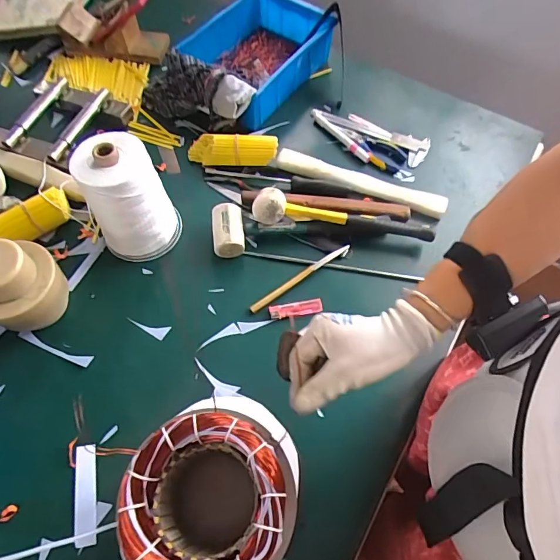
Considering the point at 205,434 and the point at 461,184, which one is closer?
the point at 205,434

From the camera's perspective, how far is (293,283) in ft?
2.069

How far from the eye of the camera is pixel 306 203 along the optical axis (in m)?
0.703

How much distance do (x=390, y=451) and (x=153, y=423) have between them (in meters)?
0.312

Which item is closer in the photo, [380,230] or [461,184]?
[380,230]

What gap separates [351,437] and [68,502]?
358mm

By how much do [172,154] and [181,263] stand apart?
0.767 feet

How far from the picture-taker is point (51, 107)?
809 mm

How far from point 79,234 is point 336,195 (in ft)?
1.423

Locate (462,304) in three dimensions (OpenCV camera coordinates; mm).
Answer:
(157, 21, 357)

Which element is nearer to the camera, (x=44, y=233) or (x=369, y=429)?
(x=369, y=429)

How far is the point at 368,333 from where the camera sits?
35.9 centimetres

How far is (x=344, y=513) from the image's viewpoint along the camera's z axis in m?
0.514

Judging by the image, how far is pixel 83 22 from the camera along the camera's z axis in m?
0.878

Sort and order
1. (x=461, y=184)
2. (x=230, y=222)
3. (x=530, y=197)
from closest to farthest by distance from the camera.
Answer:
(x=530, y=197)
(x=230, y=222)
(x=461, y=184)

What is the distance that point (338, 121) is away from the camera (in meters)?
0.809

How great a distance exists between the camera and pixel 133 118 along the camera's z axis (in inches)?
31.58

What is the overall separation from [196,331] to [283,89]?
500 millimetres

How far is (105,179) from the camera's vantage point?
529mm

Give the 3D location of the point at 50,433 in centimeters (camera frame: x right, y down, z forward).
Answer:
(-29.8, 19.9, 53.8)

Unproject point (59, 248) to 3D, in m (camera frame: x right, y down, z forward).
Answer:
(-0.354, -0.050, 0.665)

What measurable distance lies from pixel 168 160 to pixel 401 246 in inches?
17.44

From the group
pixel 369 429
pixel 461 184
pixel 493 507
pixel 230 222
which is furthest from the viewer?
pixel 461 184
